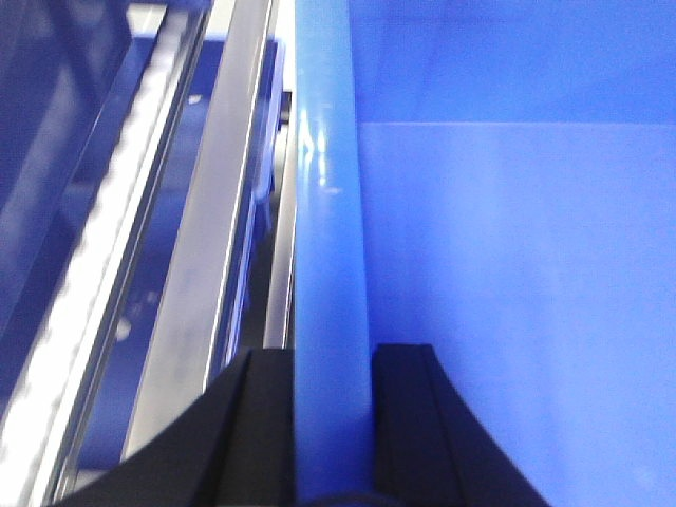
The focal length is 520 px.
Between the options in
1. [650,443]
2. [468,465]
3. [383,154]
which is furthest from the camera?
[383,154]

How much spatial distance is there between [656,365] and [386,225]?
15.6cm

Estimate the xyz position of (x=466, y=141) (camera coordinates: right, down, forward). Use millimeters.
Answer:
(85, -53, 321)

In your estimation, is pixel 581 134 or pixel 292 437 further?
pixel 581 134

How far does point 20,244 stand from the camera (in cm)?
32.4

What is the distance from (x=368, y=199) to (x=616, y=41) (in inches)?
5.78

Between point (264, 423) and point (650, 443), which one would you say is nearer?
point (264, 423)

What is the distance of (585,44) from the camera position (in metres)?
0.264

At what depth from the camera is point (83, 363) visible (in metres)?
0.352

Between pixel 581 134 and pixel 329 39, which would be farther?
pixel 581 134

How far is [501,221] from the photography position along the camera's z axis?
0.988 ft

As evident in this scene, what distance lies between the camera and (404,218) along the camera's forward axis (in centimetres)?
30.2

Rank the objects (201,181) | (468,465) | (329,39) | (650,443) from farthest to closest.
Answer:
(201,181), (650,443), (329,39), (468,465)

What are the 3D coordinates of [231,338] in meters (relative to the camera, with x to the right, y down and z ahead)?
(-0.060, 0.070, 0.335)

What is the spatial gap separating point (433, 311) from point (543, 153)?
121 mm

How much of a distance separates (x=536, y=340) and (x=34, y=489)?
29.5 cm

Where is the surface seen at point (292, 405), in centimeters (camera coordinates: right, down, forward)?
(-0.6, 3.1, 9.3)

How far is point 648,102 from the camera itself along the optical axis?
309 millimetres

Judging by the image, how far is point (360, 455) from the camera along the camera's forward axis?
90mm

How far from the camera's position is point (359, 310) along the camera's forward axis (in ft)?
0.340

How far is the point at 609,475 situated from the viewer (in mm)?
252

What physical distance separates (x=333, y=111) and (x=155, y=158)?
0.357m
